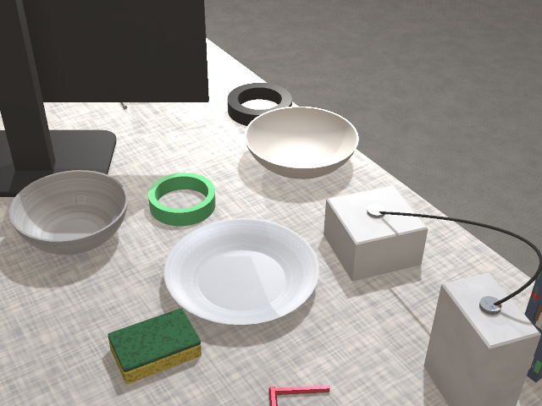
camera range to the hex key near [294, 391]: 0.786 m
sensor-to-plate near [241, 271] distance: 0.935 m
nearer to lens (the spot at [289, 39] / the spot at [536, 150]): The spot at [536, 150]
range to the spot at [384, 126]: 2.462 m
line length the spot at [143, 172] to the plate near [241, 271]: 0.271 m
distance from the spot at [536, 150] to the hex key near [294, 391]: 1.819 m
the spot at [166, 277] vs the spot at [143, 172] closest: The spot at [166, 277]
